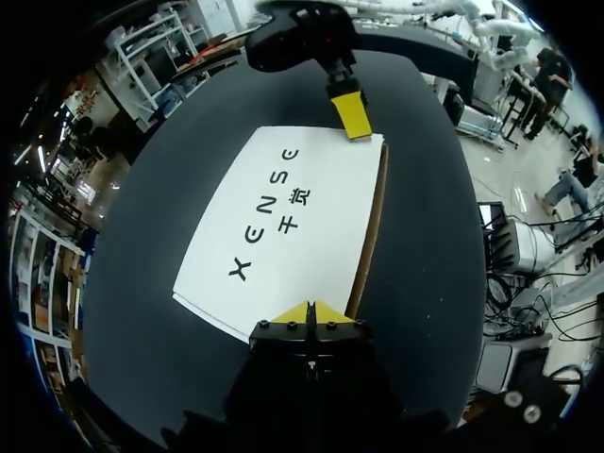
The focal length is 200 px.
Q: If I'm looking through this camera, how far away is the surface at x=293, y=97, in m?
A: 0.300m
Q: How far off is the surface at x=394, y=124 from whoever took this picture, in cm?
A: 23.6cm
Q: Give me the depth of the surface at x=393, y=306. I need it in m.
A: 0.151m
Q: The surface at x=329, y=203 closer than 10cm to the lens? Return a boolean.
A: false
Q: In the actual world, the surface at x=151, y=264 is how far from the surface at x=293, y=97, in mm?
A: 359mm
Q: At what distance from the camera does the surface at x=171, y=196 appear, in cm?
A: 25.1cm
